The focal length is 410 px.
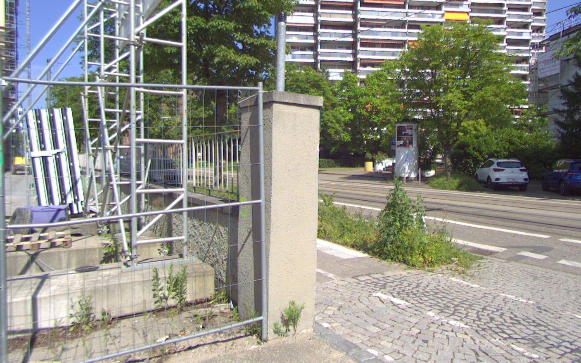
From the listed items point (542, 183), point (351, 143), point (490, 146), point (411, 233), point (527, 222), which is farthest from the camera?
point (351, 143)

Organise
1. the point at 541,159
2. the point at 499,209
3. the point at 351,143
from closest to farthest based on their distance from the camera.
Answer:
the point at 499,209
the point at 541,159
the point at 351,143

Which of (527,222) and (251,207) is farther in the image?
(527,222)

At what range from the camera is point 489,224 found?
988cm

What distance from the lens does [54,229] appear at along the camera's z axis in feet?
19.0

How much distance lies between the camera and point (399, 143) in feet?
91.7

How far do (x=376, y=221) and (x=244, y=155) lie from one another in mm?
3903

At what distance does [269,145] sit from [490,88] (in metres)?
23.0

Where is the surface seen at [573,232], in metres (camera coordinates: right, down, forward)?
(6.12, 1.05, 8.79)

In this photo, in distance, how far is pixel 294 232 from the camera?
8.46m

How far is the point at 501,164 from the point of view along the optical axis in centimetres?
2064

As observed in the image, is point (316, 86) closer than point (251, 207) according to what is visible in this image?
No

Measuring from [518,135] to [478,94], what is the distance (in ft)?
27.5

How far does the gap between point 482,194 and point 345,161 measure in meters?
35.5

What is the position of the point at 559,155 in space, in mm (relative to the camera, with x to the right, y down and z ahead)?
(16286, -1546, 24397)

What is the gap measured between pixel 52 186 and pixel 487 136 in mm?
29794

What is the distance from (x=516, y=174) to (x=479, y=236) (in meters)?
14.1

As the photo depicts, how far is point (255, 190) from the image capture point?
3.28 metres

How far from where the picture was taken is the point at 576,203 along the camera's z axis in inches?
549

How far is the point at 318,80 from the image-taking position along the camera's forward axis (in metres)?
39.5

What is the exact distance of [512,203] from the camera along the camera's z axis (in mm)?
13404

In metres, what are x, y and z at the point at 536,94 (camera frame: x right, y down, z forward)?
(22.19, -7.57, 36.27)

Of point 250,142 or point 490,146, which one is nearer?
point 250,142
